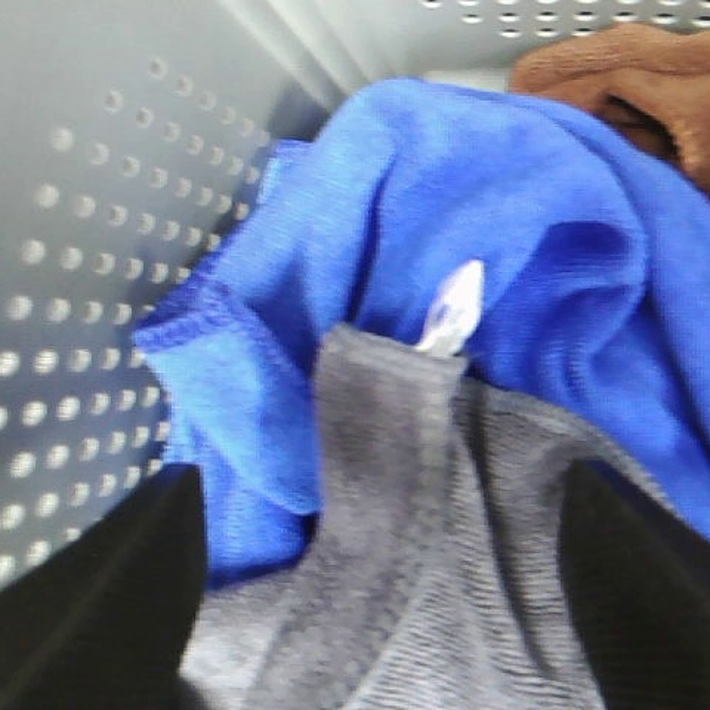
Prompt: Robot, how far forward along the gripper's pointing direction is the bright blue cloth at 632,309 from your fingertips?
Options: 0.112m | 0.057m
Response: 0.057m

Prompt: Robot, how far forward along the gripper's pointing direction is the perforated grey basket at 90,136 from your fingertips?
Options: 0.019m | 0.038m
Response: 0.038m

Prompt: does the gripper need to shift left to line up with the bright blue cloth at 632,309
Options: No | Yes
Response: No

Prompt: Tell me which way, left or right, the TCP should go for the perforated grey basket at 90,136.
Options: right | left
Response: left

